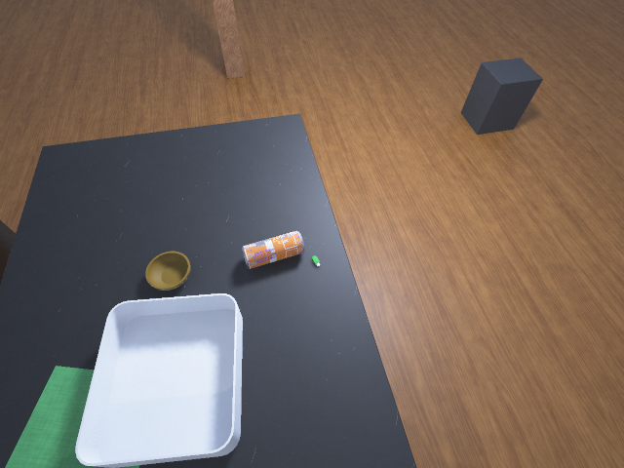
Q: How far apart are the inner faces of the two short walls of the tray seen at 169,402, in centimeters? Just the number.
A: 25.9
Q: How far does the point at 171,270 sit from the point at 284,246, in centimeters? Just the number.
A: 25.9
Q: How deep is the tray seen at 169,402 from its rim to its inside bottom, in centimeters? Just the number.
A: 6.7
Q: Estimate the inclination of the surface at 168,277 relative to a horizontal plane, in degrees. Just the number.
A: 0
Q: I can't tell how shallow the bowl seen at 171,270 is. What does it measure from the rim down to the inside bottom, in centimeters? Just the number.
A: 2.6
